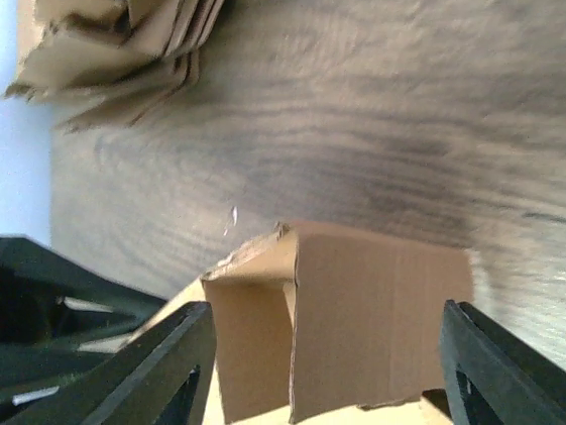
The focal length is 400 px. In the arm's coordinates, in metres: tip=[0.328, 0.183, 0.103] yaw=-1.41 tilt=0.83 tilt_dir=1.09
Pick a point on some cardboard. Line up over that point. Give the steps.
Cardboard: at (328, 309)
Where the gripper would land: (421, 288)
Gap right in the picture ≈ -0.008 m
Gap up in the picture ≈ -0.001 m
Picture right, in the arm's axes = (cos(yaw), sin(yaw)) = (cos(-1.41), sin(-1.41)) = (0.160, -0.987)
Picture up, in the arm's axes = (-sin(yaw), cos(yaw)) = (0.987, 0.160)
Move = gap right × picture right + gap up × picture up = -0.008 × (0.160, -0.987) + (-0.001) × (0.987, 0.160) = (-0.002, 0.008) m
Goal = tip + move = (0.328, 0.183) + (-0.002, 0.008) = (0.326, 0.191) m
Distance to move = √((-0.002)² + 0.008²) = 0.008 m
Lined up to begin with (within 0.02 m)? 0.008 < 0.02, so yes
